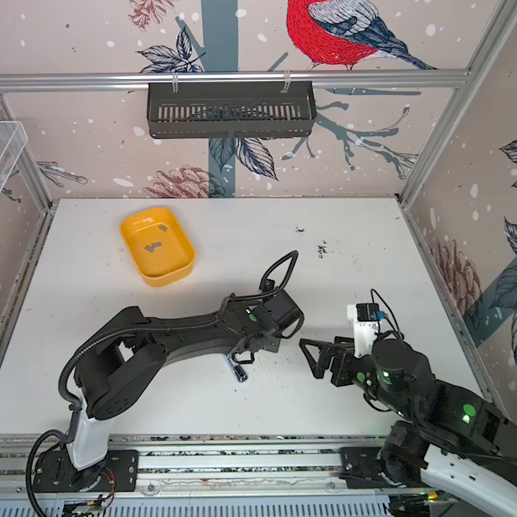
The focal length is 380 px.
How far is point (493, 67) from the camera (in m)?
0.89
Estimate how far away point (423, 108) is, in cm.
102.7
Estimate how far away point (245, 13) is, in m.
0.86
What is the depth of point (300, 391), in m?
0.85
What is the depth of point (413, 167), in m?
1.18
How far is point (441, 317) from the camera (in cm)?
97.6
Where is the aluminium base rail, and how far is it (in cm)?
(248, 480), 73.8 cm
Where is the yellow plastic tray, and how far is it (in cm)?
(162, 253), 110.2 cm
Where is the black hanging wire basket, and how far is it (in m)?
(193, 109), 1.080 m
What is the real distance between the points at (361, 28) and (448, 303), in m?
0.76
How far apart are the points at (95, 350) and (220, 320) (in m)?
0.20
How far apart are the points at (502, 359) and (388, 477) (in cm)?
40.2
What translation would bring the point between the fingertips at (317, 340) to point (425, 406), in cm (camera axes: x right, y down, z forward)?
9.0, 3.1, -21.1
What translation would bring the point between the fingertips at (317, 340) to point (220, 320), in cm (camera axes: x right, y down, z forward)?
-19.5, -7.4, -14.4
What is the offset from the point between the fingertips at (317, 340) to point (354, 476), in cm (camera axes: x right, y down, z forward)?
7.0, 26.1, -0.8
